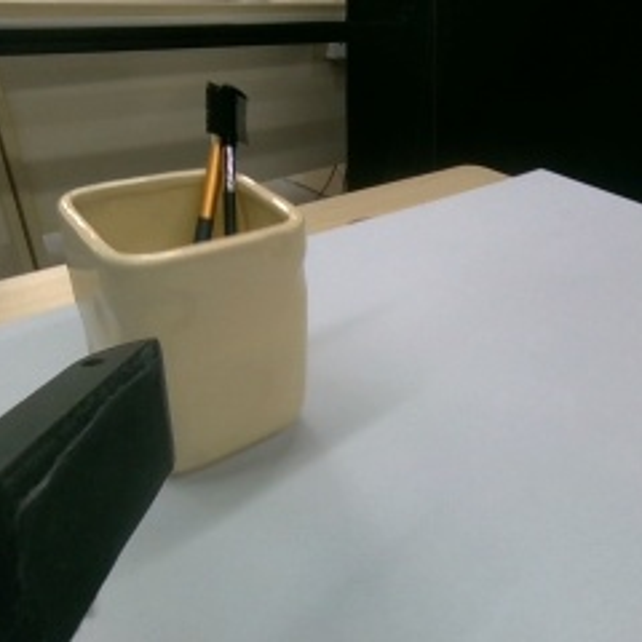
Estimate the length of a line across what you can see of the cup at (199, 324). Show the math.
Physical span ≈ 13.0 cm
Edge pixels: (173, 173), (222, 455)
Apparent span = √((222 − 173)² + (455 − 173)²) = 286 px
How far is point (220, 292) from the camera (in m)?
0.217
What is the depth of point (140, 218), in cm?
26.4
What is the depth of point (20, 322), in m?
0.347
